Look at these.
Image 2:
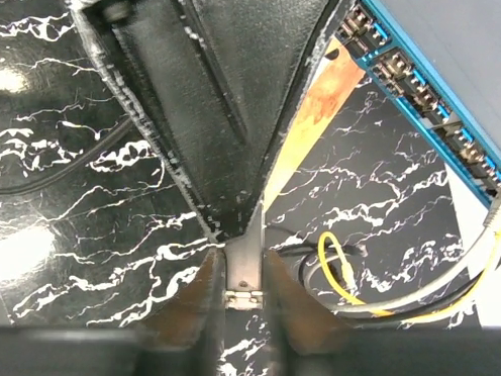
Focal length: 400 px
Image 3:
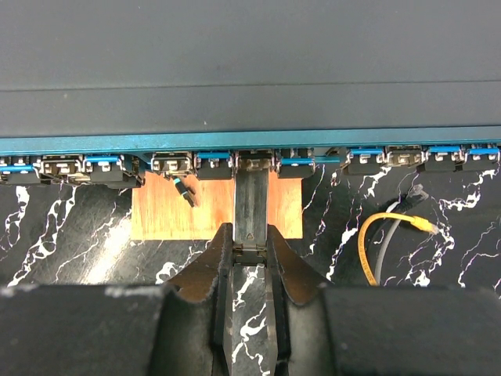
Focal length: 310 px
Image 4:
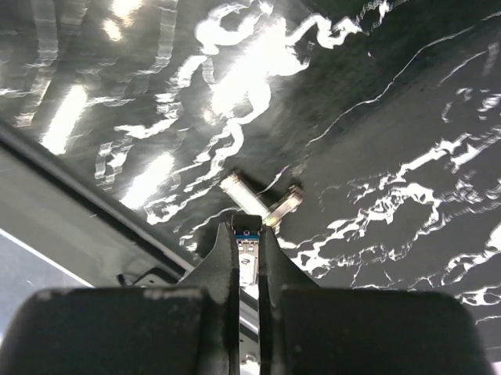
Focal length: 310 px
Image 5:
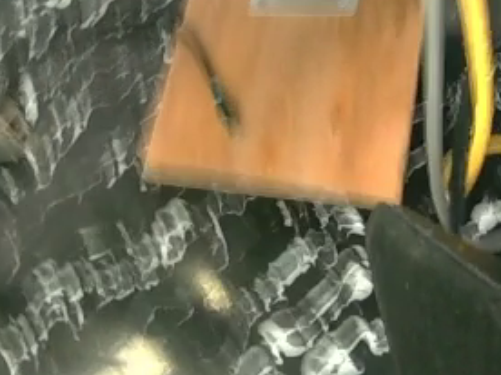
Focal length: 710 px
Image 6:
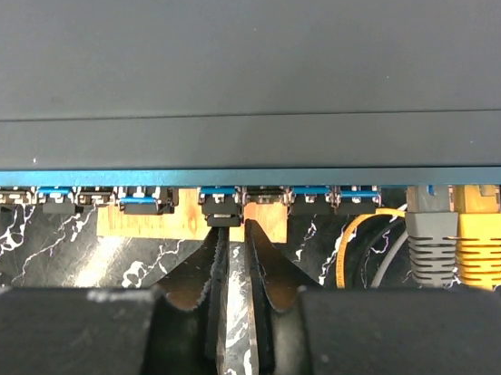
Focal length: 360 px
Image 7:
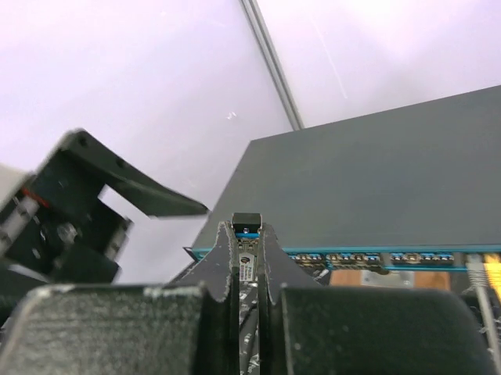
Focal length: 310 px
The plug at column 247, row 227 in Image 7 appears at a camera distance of 0.134 meters.
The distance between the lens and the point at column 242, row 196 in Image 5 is 0.611 meters.
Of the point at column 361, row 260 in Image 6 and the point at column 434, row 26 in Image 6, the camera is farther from the point at column 361, row 260 in Image 6.
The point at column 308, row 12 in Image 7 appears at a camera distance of 0.684 meters.
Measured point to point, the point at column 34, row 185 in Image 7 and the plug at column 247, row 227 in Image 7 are 0.178 meters apart.
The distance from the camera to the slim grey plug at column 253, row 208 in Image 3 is 0.127 meters.
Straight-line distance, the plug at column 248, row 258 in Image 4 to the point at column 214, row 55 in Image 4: 0.136 meters.
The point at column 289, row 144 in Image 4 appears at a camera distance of 0.228 meters.
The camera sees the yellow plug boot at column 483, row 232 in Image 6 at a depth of 0.109 meters.
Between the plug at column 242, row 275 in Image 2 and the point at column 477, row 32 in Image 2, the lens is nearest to the plug at column 242, row 275 in Image 2.
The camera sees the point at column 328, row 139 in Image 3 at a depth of 0.102 meters.
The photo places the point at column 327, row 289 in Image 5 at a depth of 0.569 meters.
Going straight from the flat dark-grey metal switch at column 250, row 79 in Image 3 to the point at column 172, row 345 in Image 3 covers 0.084 meters.
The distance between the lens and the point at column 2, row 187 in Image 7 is 0.219 meters.
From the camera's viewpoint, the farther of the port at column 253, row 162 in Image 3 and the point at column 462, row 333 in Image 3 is the port at column 253, row 162 in Image 3.
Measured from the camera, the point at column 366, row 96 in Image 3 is 0.103 meters away.
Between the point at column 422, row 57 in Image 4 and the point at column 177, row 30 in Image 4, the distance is 0.151 meters.
